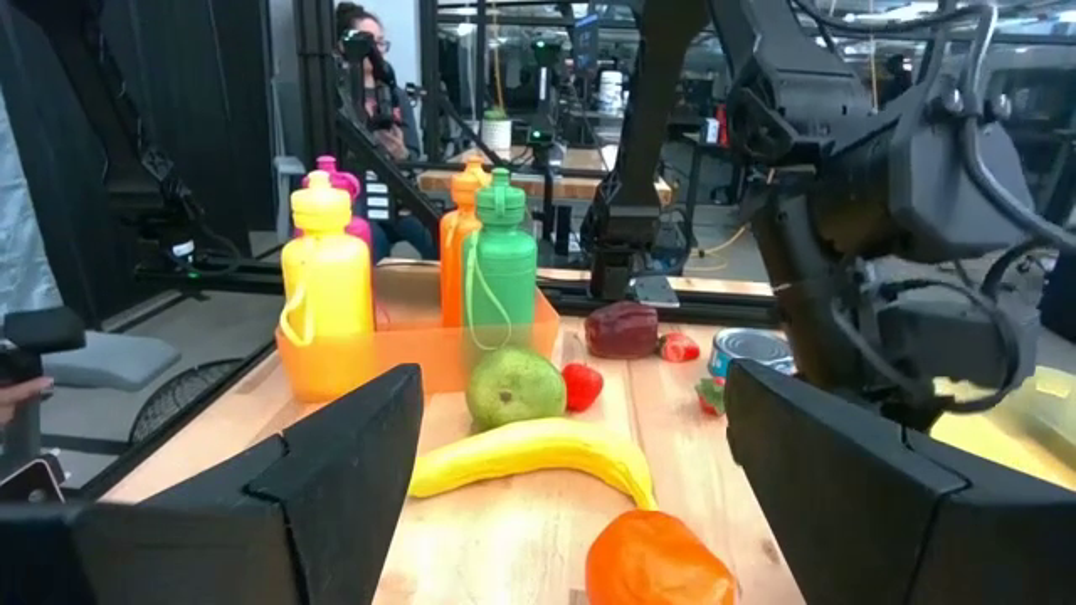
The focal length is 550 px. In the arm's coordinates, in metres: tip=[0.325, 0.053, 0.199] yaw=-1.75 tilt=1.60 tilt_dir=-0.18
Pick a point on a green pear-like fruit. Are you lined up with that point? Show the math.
Green pear-like fruit: at (516, 392)
Where the gripper would land if lowered straight down: below the image
Offset right in the image ≈ -0.025 m
Offset up in the image ≈ 0.278 m
Image right, in the arm's axes = (cos(yaw), sin(yaw)) = (cos(-1.75), sin(-1.75)) = (-0.178, -0.984)
Image up, in the arm's axes = (-sin(yaw), cos(yaw)) = (0.984, -0.178)
Move = offset right × image right + offset up × image up = -0.025 × (-0.178, -0.984) + 0.278 × (0.984, -0.178) = (0.278, -0.025) m
Goal = tip + move = (0.325, 0.053) + (0.278, -0.025) = (0.603, 0.028) m
Distance to move = √(0.278² + (-0.025)²) = 0.279 m
Lined up (within 0.02 m)? 0.279 ≥ 0.02, so no
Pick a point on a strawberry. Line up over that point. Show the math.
Strawberry: at (584, 380)
Where the gripper would land if lowered straight down: below the image
Offset right in the image ≈ 0.033 m
Offset up in the image ≈ 0.342 m
Image right, in the arm's axes = (cos(yaw), sin(yaw)) = (cos(-1.75), sin(-1.75)) = (-0.178, -0.984)
Image up, in the arm's axes = (-sin(yaw), cos(yaw)) = (0.984, -0.178)
Move = offset right × image right + offset up × image up = 0.033 × (-0.178, -0.984) + 0.342 × (0.984, -0.178) = (0.331, -0.093) m
Goal = tip + move = (0.325, 0.053) + (0.331, -0.093) = (0.656, -0.040) m
Distance to move = √(0.331² + (-0.093)²) = 0.344 m
Already lined up (within 0.02 m)? 0.344 ≥ 0.02, so no
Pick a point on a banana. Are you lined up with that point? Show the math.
Banana: at (543, 444)
Where the gripper would land if lowered straight down: below the image
Offset right in the image ≈ -0.005 m
Offset up in the image ≈ 0.244 m
Image right, in the arm's axes = (cos(yaw), sin(yaw)) = (cos(-1.75), sin(-1.75)) = (-0.178, -0.984)
Image up, in the arm's axes = (-sin(yaw), cos(yaw)) = (0.984, -0.178)
Move = offset right × image right + offset up × image up = -0.005 × (-0.178, -0.984) + 0.244 × (0.984, -0.178) = (0.241, -0.039) m
Goal = tip + move = (0.325, 0.053) + (0.241, -0.039) = (0.566, 0.014) m
Distance to move = √(0.241² + (-0.039)²) = 0.244 m
Lined up (within 0.02 m)? 0.244 ≥ 0.02, so no
